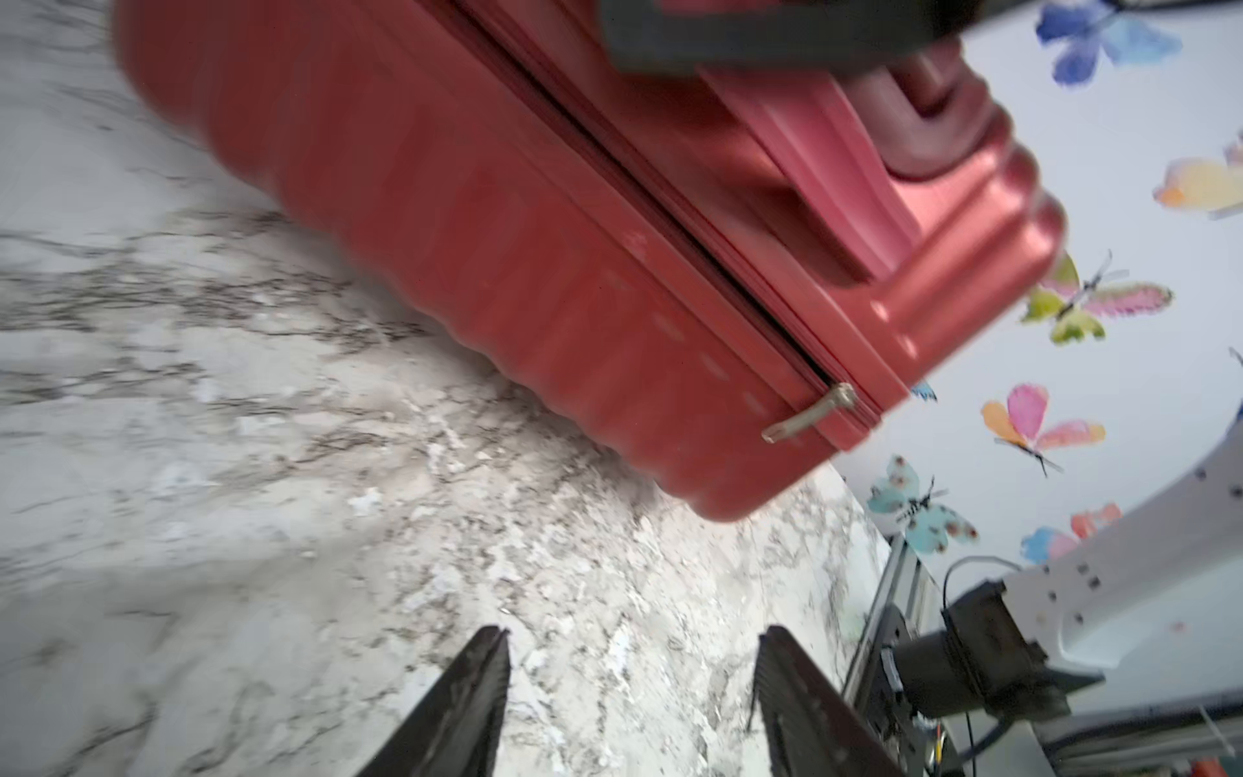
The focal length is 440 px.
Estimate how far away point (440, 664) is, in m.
0.201
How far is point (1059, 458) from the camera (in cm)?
58.3
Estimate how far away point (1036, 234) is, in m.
0.164
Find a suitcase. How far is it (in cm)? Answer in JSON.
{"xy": [563, 201], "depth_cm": 16.5}
